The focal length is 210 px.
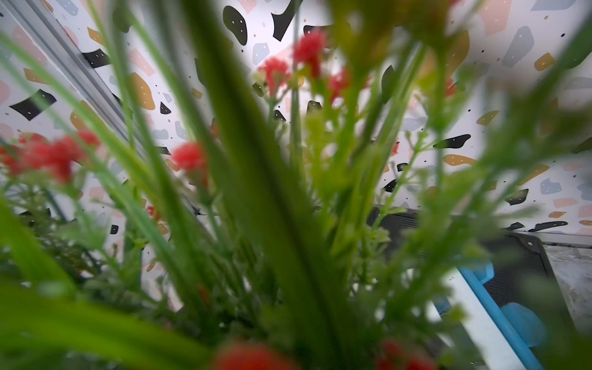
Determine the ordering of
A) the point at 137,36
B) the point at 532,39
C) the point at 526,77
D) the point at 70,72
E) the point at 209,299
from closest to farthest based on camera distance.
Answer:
the point at 209,299 < the point at 532,39 < the point at 526,77 < the point at 137,36 < the point at 70,72

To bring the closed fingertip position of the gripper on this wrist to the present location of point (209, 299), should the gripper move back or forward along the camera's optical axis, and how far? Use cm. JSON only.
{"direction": "back", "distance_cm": 2.0}

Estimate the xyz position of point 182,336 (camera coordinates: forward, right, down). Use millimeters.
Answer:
(78, -41, 51)

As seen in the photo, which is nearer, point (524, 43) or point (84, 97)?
point (524, 43)

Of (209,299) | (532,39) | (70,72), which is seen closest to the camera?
(209,299)

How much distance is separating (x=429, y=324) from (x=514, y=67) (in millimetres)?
362

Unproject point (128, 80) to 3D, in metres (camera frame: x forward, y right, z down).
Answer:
(0.382, -0.302, -0.193)

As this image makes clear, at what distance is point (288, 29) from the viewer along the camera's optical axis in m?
0.285

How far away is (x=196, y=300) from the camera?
0.249 ft

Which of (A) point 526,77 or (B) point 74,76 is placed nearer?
(A) point 526,77

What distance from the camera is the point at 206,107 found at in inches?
4.77

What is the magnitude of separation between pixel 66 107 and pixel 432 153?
0.656 metres

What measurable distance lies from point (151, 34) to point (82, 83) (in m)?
0.174

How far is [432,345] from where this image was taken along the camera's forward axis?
7.0cm

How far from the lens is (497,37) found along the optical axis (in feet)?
0.812

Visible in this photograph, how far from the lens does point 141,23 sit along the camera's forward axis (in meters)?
0.311

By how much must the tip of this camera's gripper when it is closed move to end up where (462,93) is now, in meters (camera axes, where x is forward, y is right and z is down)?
(0.199, 0.242, -0.181)

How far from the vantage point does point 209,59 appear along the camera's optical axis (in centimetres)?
6.7

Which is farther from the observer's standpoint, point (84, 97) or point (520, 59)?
point (84, 97)

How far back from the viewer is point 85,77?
1.225 ft

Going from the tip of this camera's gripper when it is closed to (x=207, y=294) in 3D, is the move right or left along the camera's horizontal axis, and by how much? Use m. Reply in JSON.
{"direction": "left", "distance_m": 0.031}

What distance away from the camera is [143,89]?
39.0 cm

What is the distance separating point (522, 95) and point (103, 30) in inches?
24.65

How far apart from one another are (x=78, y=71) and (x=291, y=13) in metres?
0.387

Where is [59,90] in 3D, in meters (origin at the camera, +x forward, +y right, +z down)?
(0.357, -0.402, -0.164)

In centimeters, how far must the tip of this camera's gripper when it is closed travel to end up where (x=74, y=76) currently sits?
52.4

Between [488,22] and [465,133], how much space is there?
0.465 feet
